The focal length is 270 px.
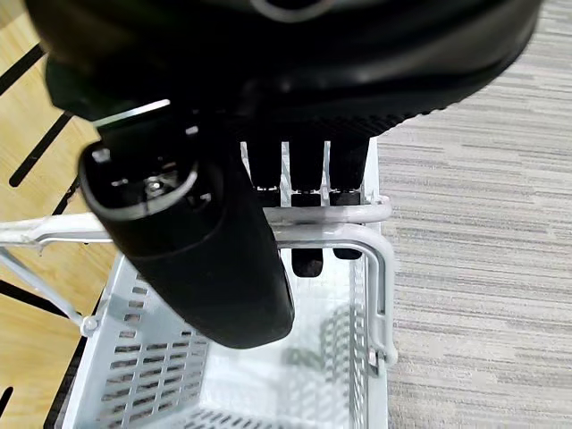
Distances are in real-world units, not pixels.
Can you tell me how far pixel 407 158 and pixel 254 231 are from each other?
0.91 m

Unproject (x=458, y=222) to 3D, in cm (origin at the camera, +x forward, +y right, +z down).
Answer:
(73.3, 46.9, 0.1)

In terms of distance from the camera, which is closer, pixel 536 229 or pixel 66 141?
pixel 66 141

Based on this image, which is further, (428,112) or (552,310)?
(552,310)

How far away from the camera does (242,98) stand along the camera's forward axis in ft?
0.17

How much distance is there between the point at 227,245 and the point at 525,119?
4.195ft

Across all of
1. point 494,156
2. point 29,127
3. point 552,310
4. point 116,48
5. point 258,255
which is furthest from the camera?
point 494,156

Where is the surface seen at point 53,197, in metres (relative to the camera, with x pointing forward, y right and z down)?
(0.443, -0.380, -0.042)

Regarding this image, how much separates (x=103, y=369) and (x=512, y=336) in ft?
2.44

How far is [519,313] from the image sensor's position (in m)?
0.60

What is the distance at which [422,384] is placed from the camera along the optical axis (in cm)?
53.8

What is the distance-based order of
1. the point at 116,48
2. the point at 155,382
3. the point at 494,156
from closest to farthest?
the point at 116,48, the point at 155,382, the point at 494,156

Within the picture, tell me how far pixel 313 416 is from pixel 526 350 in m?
0.50

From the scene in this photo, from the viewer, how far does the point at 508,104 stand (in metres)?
0.99

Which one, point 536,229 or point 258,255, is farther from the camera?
point 536,229

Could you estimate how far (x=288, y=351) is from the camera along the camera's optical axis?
400 mm

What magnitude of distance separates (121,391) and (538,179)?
1.10 m

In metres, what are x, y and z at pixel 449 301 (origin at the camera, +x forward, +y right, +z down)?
(0.623, 0.376, 0.181)

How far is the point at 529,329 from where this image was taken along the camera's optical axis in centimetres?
58.6

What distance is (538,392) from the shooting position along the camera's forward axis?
1.716 feet

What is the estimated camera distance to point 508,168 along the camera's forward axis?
0.83m

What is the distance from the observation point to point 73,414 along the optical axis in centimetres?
23.0

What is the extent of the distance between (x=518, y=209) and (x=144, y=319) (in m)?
0.93
